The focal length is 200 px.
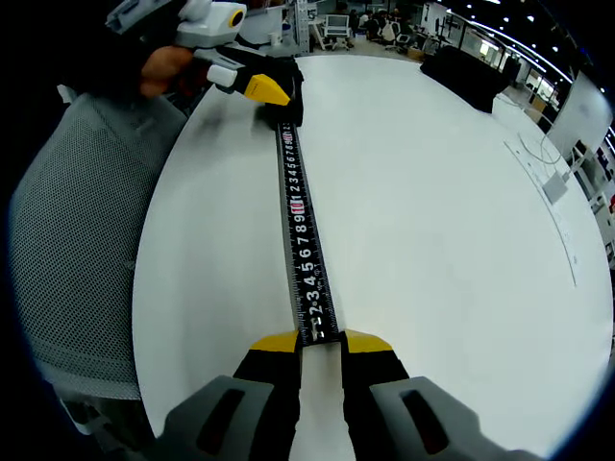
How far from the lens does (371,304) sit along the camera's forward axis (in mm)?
133

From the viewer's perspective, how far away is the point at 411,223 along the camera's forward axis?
16.1 centimetres

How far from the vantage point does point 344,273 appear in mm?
145

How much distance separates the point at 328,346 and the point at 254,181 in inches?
6.27

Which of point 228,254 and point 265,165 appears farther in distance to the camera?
point 265,165

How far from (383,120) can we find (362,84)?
0.475 ft

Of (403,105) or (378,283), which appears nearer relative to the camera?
(378,283)

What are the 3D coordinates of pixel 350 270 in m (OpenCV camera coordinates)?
(0.026, 0.025, 0.145)

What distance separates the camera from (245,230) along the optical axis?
0.538 feet

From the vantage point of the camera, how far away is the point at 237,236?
0.162m

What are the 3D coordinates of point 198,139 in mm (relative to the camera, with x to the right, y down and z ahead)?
(-170, -140, 238)

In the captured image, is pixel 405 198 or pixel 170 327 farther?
pixel 405 198

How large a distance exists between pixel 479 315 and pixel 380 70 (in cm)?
51.4

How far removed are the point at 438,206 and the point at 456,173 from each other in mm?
68

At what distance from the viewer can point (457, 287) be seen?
0.133m

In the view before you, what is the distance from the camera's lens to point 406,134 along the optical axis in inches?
8.58

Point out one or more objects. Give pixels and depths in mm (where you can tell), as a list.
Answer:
- grey mesh chair [78,250]
- case [296,108]: 200 mm

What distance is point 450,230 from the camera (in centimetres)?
15.6
